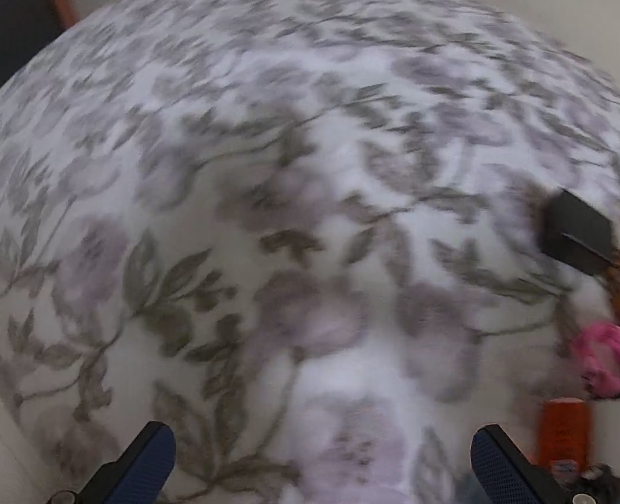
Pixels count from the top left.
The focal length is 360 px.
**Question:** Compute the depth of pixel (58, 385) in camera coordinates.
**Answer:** 0.165 m

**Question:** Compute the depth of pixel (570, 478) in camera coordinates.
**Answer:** 0.114 m

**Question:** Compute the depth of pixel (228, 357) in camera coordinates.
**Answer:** 0.172 m

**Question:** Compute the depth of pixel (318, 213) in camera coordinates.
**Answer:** 0.209 m

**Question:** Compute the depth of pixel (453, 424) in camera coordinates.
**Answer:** 0.152 m

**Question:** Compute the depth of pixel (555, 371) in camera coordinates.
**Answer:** 0.162 m

